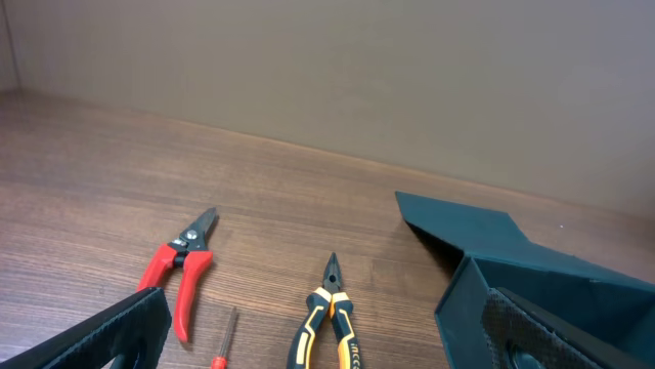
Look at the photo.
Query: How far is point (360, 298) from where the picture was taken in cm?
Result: Point (360, 298) sits about 32.9 centimeters away.
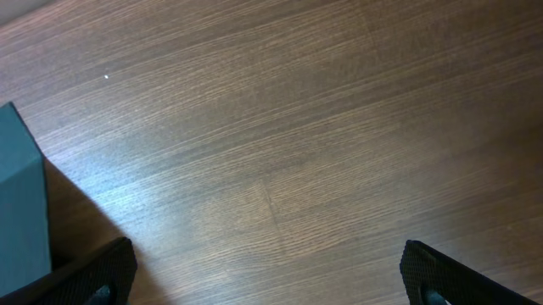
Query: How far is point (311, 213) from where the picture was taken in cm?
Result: Point (311, 213) sits about 31.8 centimeters away.
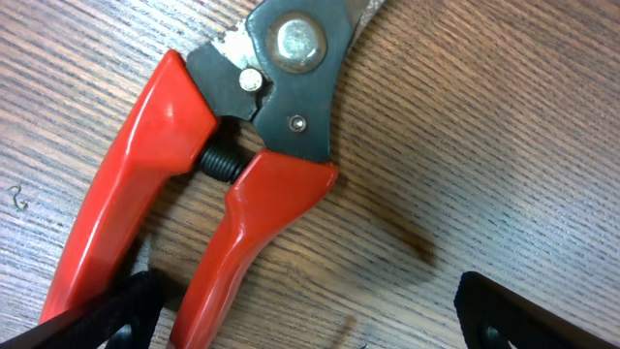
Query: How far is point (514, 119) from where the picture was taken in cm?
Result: Point (514, 119) sits about 9.6 centimeters away.
